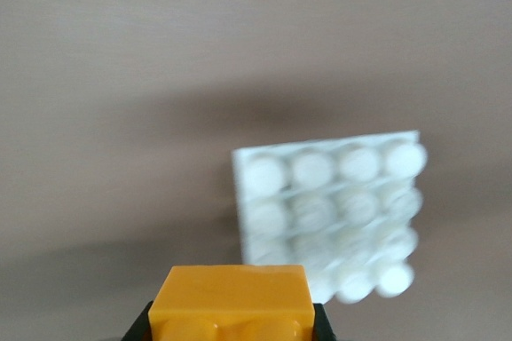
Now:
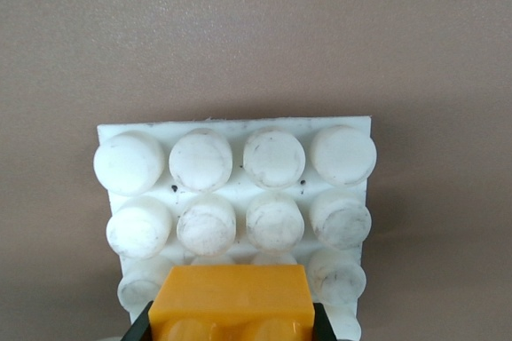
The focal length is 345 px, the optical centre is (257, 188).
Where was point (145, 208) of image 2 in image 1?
[274, 203]
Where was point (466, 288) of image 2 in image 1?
[478, 243]
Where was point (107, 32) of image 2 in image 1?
[245, 85]
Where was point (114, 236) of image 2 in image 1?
[255, 224]
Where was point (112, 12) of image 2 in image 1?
[249, 72]
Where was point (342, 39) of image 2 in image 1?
[400, 80]
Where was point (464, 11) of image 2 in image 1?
[478, 58]
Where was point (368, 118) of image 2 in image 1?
[417, 131]
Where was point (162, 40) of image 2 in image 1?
[282, 88]
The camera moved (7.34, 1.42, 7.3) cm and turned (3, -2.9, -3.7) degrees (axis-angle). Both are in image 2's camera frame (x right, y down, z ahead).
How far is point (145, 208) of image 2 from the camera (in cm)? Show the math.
Same point in image 1: (274, 203)
Lens distortion: small
With the camera's turn undone = (274, 203) rotated by (-3, 2.9, 3.7) degrees = (290, 223)
Disparity in x = 290 − 145 = 145 px
Pixels from centre = 290 − 257 = 33 px
Depth = (focal length × move right − pixels from centre × move ahead) / disparity = (345 × 7.34 − 33 × 7.3) / 145 = (2532.3 − 240.9) / 145 = 2291.4 / 145 = 15.8 cm
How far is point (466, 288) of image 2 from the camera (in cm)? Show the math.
Same point in image 1: (478, 243)
Lens distortion: small
With the camera's turn undone = (478, 243) rotated by (-3, 2.9, 3.7) degrees = (501, 279)
Disparity in x = 501 − 466 = 35 px
Pixels from centre = 501 − 257 = 244 px
Depth = (focal length × move right − pixels from centre × move ahead) / disparity = (345 × 7.34 − 244 × 7.3) / 35 = (2532.3 − 1781.2) / 35 = 751.1 / 35 = 21.5 cm
